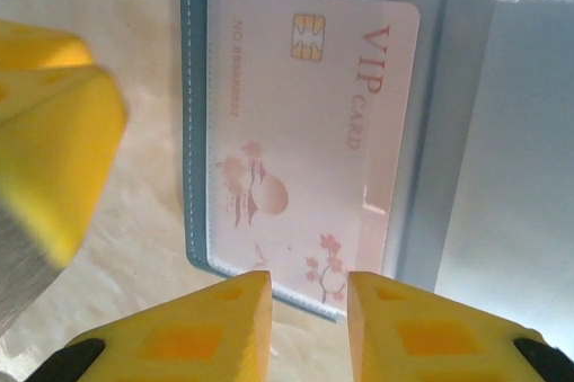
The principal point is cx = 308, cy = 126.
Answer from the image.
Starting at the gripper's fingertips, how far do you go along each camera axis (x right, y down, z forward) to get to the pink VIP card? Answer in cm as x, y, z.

(0.1, -3.6, 3.3)

